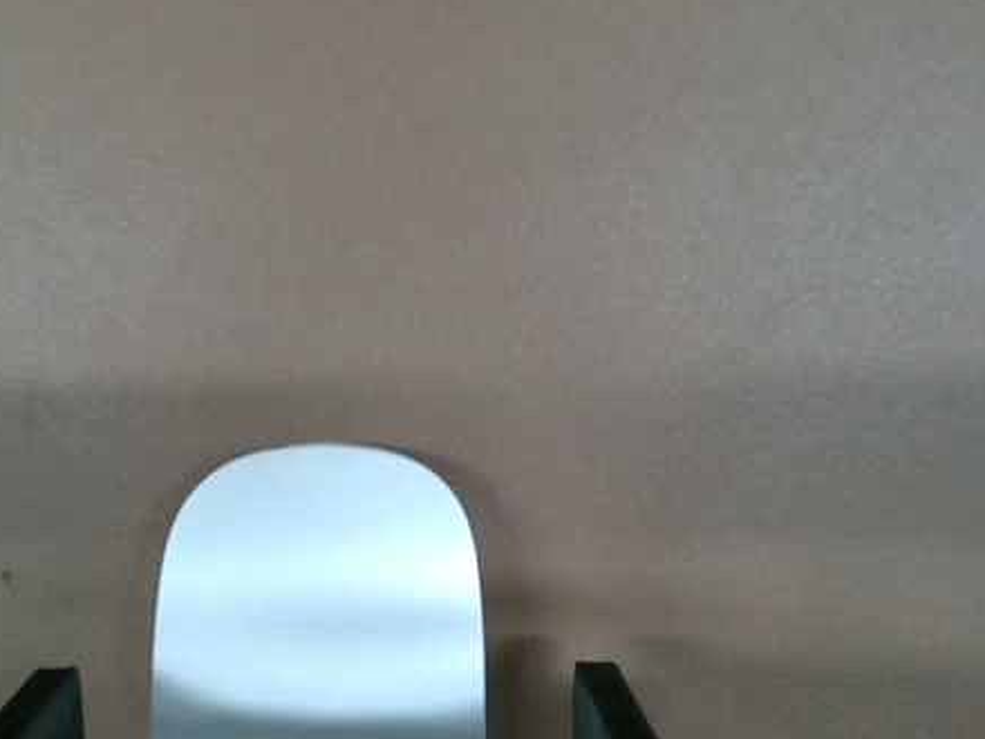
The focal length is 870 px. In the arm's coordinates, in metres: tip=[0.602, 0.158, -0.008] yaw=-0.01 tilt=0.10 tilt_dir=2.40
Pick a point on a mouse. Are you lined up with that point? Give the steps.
Mouse: pixel (321, 663)
Spot straight below the gripper: (330, 684)
Offset right in the image ≈ 0.000 m
Offset up in the image ≈ 0.009 m
Image right, in the arm's axes = (cos(yaw), sin(yaw)) = (cos(-0.01), sin(-0.01)) = (1.000, -0.010)
Image up, in the arm's axes = (-sin(yaw), cos(yaw)) = (0.010, 1.000)
Move = offset right × image right + offset up × image up = 0.000 × (1.000, -0.010) + 0.009 × (0.010, 1.000) = (0.000, 0.009) m
New position = tip + move = (0.602, 0.158) + (0.000, 0.009) = (0.602, 0.167) m
Length of the move = √(0.000² + 0.009²) = 0.009 m
Lined up (within 0.02 m)? 0.009 < 0.02, so yes
